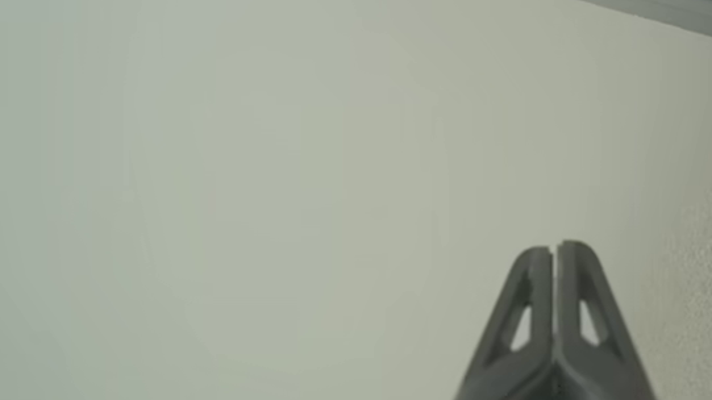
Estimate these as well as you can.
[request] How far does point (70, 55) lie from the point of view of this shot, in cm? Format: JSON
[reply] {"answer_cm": 84.6}
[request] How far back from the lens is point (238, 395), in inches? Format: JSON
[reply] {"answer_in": 44.1}
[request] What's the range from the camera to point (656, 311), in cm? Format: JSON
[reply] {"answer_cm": 40.0}
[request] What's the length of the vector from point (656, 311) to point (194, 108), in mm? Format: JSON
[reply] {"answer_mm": 608}
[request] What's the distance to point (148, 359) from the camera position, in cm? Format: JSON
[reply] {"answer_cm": 111.3}
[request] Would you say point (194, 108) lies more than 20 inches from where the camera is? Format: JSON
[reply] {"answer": true}
